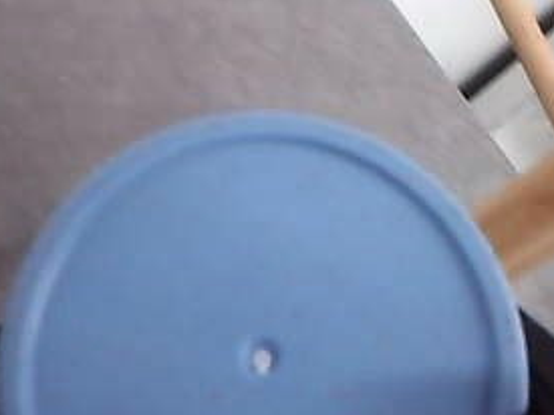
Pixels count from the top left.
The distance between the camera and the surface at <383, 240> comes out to 4 inches.
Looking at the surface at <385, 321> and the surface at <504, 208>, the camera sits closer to the surface at <385, 321>.
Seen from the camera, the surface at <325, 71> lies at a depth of 34 inches.
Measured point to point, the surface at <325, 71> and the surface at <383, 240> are 31 inches apart.
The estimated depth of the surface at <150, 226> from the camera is 4 inches.
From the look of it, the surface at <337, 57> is 35 inches from the camera.
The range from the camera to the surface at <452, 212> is 4 inches.
